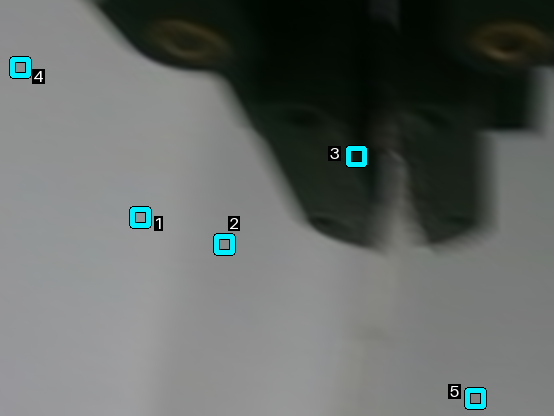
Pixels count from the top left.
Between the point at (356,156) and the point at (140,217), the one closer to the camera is the point at (356,156).
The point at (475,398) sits 6.0 inches from the camera.
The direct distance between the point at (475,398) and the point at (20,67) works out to 3.8 inches.
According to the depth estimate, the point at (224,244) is 5.9 inches from the camera.
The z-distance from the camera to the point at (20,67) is 5.7 inches.
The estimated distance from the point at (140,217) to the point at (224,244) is 0.6 inches.
